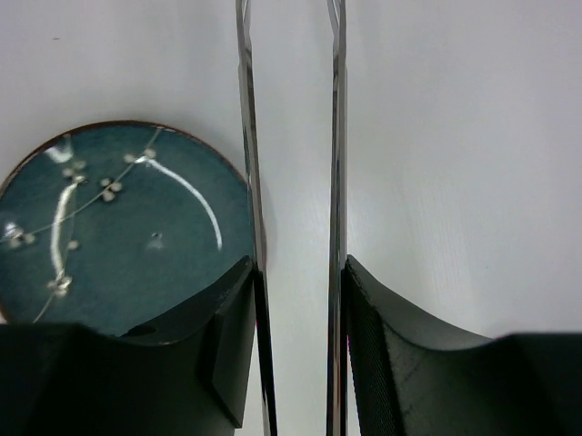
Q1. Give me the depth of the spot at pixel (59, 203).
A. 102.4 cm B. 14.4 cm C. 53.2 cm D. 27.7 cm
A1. D.

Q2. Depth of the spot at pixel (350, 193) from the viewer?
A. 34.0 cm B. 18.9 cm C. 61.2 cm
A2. A.

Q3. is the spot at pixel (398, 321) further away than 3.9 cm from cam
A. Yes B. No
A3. A.

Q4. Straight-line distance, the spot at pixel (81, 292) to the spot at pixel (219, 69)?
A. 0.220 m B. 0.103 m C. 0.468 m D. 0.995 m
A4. A.

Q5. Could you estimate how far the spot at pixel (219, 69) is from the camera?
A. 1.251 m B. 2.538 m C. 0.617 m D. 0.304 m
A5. D.

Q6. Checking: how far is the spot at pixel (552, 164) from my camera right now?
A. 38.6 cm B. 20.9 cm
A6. A.

